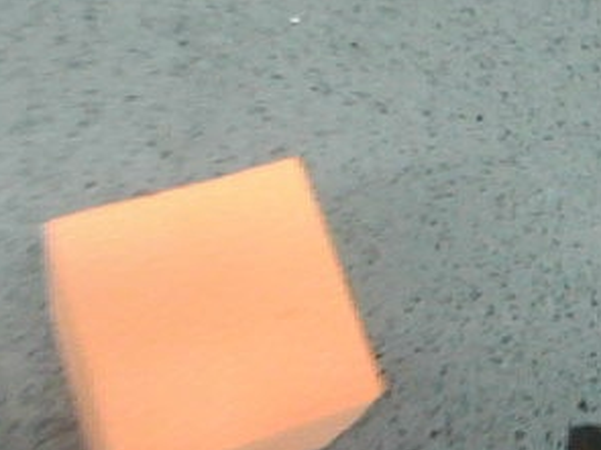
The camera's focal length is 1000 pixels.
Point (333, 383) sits 8.2 in from the camera.
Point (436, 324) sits 11.3 in from the camera.
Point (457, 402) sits 11.0 in from the camera.
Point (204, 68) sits 12.1 in from the camera.
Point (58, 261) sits 8.1 in from the camera.
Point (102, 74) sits 11.8 in from the camera.
